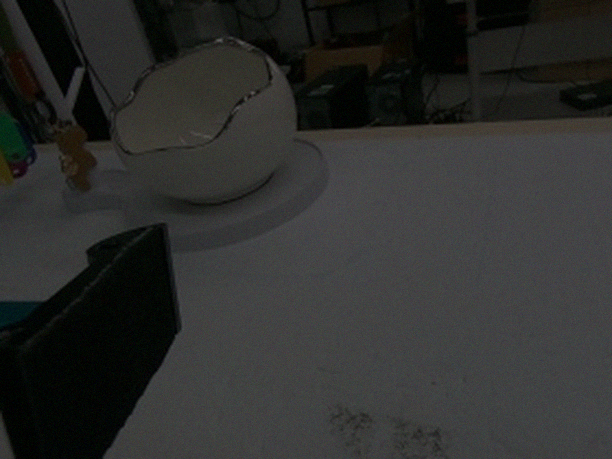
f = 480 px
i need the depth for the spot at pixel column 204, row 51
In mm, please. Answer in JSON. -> {"answer_mm": 371}
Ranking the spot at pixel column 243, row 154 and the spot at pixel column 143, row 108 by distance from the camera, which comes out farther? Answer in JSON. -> {"answer": "spot at pixel column 143, row 108"}
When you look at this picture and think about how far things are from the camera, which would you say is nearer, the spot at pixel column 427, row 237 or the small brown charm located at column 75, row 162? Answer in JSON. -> {"answer": "spot at pixel column 427, row 237"}
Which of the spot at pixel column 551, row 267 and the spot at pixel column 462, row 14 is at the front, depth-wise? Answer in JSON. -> {"answer": "spot at pixel column 551, row 267"}
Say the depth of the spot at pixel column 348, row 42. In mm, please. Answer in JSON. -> {"answer_mm": 2800}
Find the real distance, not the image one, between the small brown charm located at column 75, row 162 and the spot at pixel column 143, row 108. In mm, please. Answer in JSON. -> {"answer_mm": 87}
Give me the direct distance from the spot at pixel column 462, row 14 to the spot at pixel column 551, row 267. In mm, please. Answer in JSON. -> {"answer_mm": 2638}
